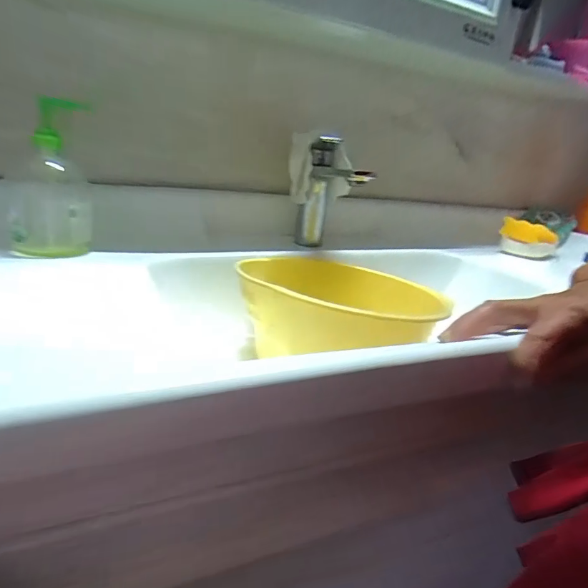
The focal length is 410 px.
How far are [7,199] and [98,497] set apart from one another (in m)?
0.430

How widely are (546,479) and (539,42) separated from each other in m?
0.949

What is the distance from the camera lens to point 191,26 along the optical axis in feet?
1.810

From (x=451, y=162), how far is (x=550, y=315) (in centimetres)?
64.0

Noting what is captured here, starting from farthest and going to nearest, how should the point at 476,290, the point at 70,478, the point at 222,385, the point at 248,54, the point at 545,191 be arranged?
the point at 545,191, the point at 476,290, the point at 248,54, the point at 70,478, the point at 222,385

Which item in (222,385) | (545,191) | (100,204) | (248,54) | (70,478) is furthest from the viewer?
(545,191)

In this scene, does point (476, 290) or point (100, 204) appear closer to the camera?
point (100, 204)

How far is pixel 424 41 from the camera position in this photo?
592 mm

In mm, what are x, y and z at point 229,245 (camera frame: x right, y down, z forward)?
(-100, -75, 645)

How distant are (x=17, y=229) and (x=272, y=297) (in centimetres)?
28.6

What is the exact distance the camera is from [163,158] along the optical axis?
0.609 m

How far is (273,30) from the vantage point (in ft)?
1.850

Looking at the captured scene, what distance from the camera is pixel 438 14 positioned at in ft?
1.879

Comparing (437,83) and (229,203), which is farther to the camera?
(437,83)

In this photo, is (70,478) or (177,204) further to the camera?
(177,204)

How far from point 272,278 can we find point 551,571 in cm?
39.1

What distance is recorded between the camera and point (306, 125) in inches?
26.29

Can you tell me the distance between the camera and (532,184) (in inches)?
36.10

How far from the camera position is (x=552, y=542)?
0.832ft

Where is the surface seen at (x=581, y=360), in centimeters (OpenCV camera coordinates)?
(21.9, 5.1, 31.5)

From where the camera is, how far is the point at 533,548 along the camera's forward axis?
261mm

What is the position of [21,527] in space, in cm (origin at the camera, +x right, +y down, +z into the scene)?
(-14.6, 12.5, 22.1)

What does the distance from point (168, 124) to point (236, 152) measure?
10.8 centimetres
